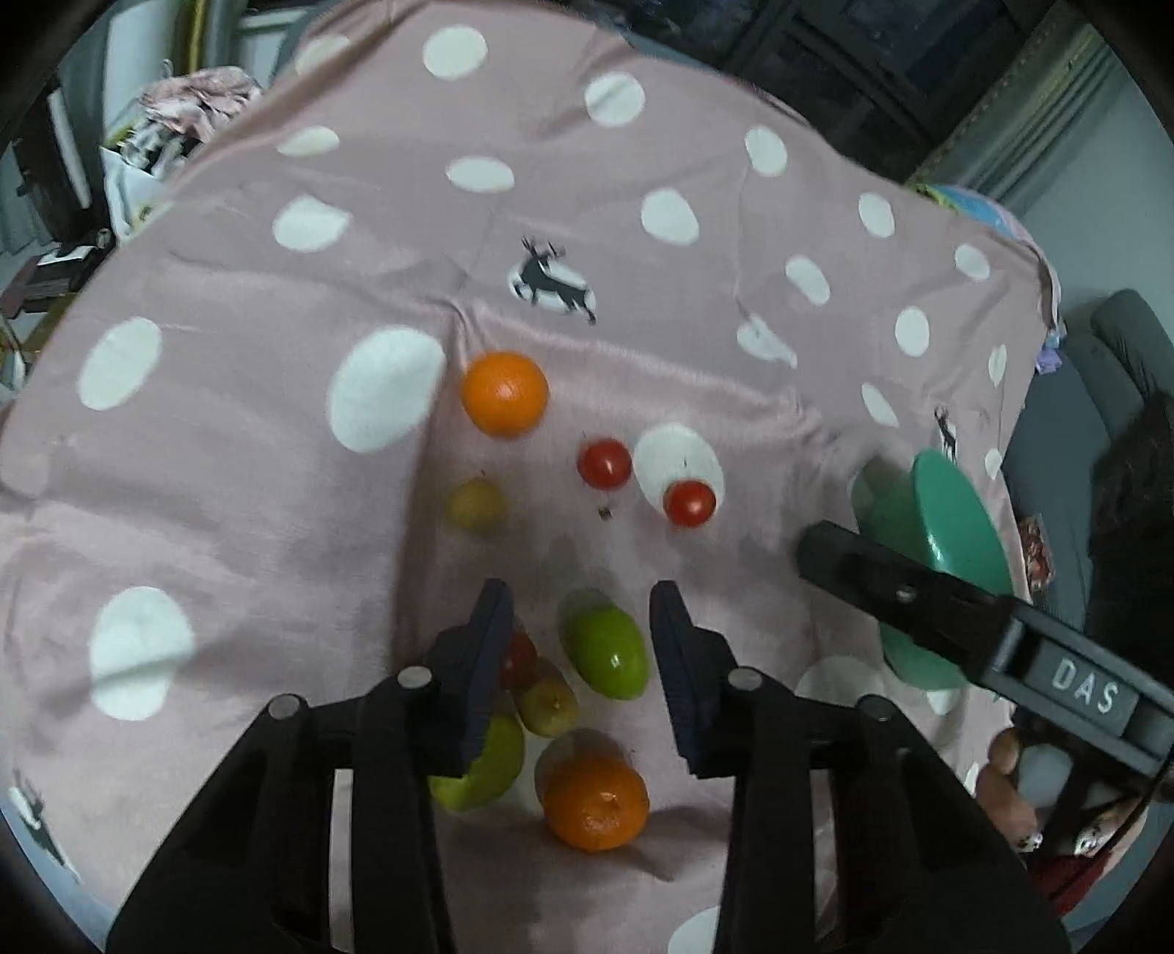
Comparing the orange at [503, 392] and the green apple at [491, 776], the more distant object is the orange.
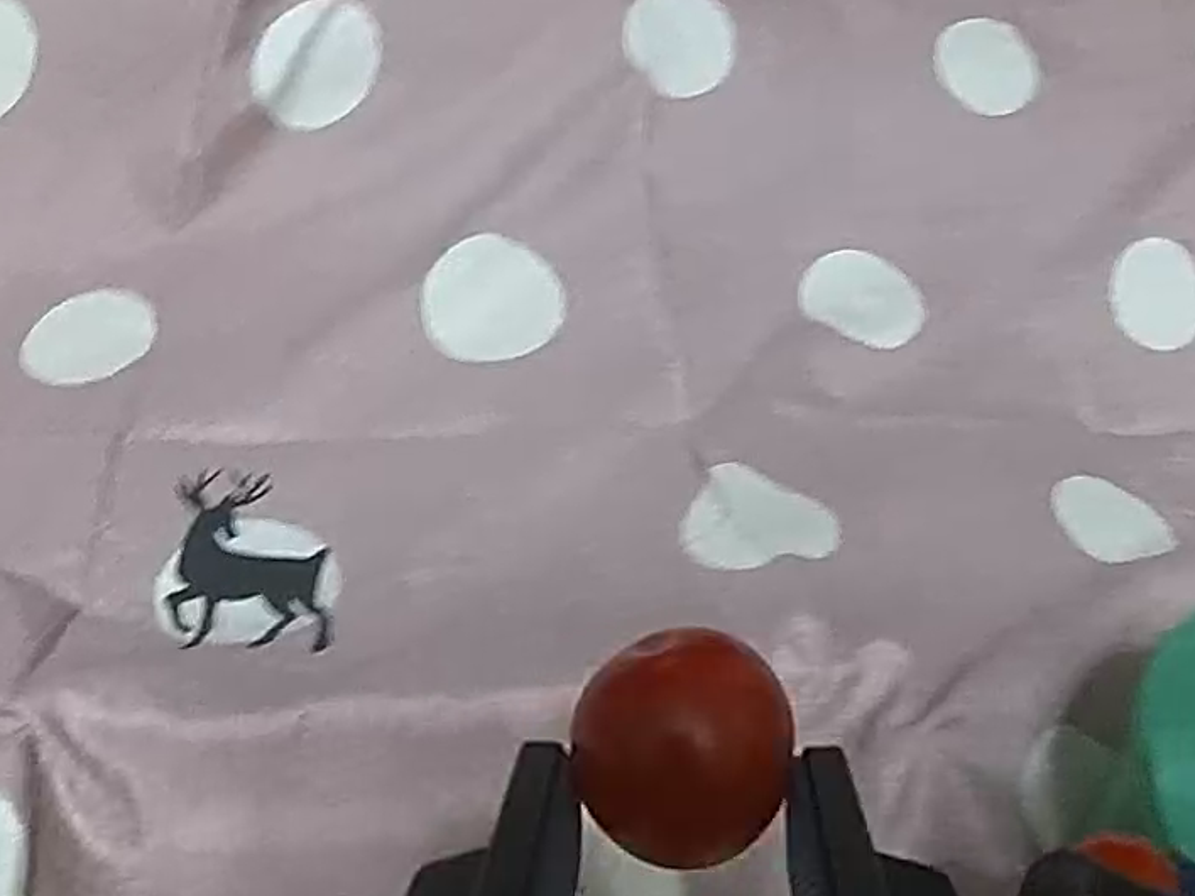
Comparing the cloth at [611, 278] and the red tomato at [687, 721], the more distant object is the cloth.
